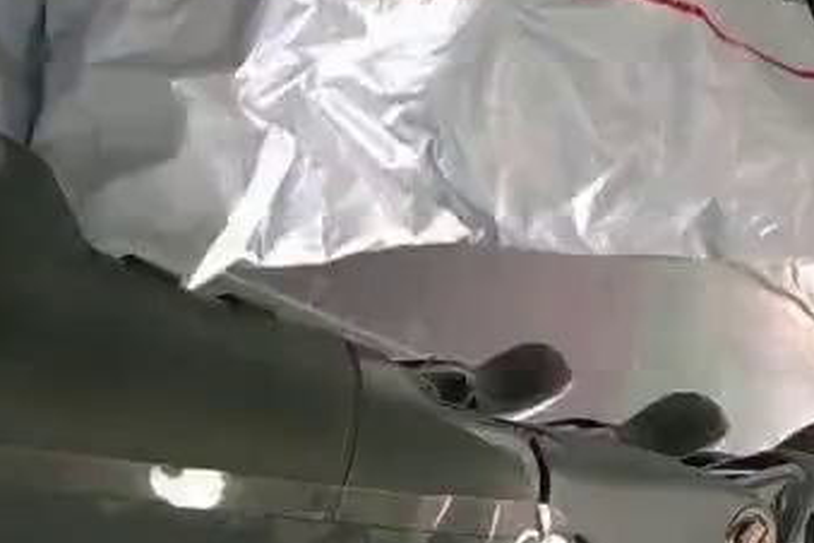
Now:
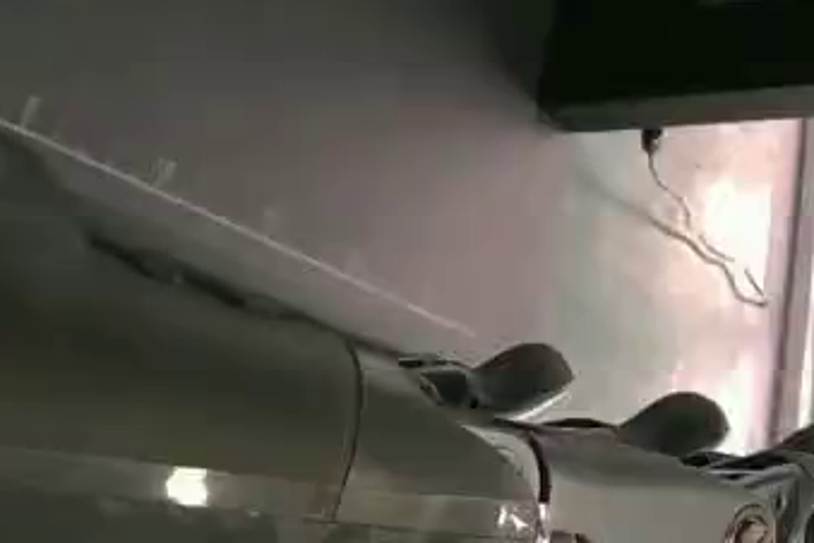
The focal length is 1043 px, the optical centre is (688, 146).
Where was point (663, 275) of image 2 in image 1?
[768, 335]
